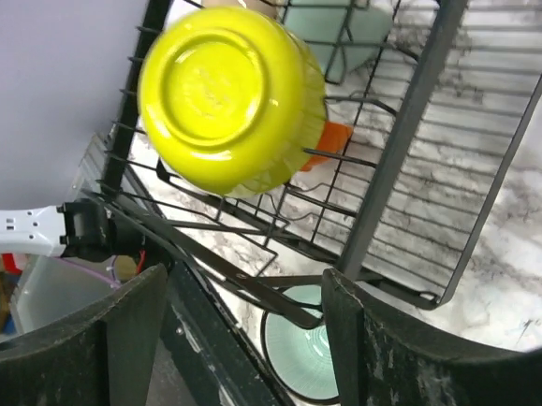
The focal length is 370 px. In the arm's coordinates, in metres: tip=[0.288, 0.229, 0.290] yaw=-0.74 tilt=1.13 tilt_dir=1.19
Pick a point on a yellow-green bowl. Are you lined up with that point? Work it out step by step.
Yellow-green bowl: at (231, 89)
Spot straight below the gripper: (421, 275)
Error right in the image ~ -0.021 m
Error up in the image ~ 0.096 m
Image right, in the arm's axes = (cos(yaw), sin(yaw)) = (cos(-0.74), sin(-0.74)) = (0.738, -0.674)
Image up, in the arm's axes = (-sin(yaw), cos(yaw)) = (0.674, 0.738)
Move = error right * image right + error up * image up = -0.021 * (0.738, -0.674) + 0.096 * (0.674, 0.738) = (0.049, 0.085) m
Target = tip + move = (0.288, 0.229) + (0.049, 0.085) = (0.337, 0.314) m
Distance to move = sqrt(0.049**2 + 0.085**2) = 0.098 m
Lined up (within 0.02 m)? 0.098 >= 0.02, so no
